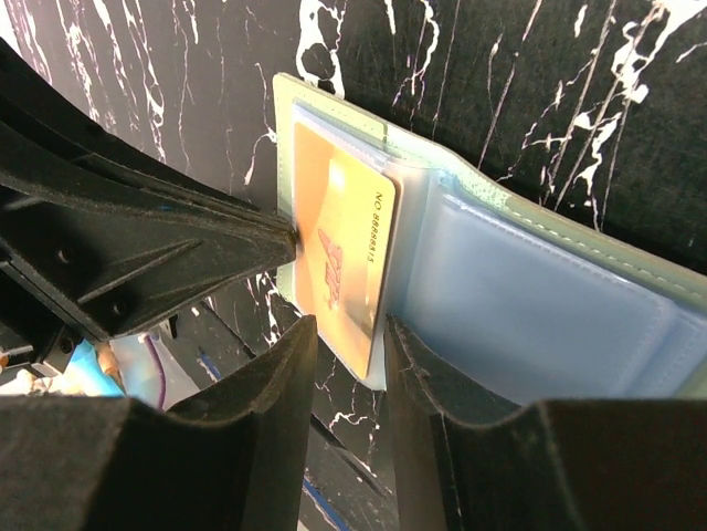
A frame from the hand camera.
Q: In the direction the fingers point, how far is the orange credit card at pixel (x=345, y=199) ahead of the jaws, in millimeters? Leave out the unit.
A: 25
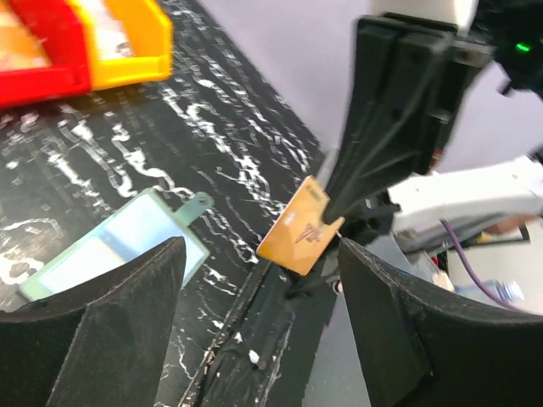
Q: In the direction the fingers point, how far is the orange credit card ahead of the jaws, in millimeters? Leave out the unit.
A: 41
